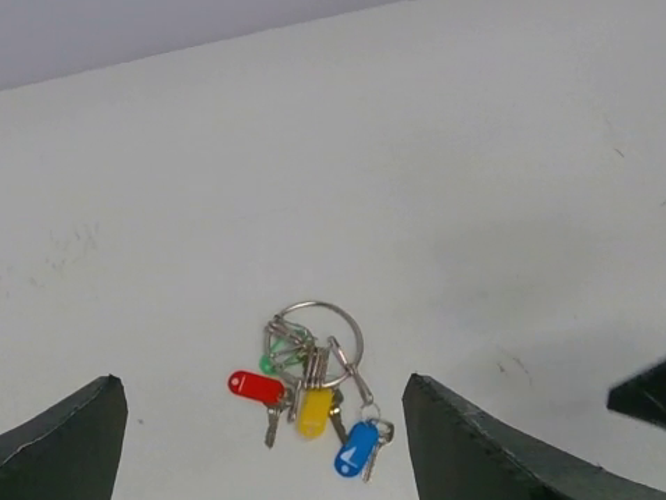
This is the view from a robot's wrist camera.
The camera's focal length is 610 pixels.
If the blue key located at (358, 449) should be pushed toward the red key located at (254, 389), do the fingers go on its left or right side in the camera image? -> right
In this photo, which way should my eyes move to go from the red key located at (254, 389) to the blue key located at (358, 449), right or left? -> right
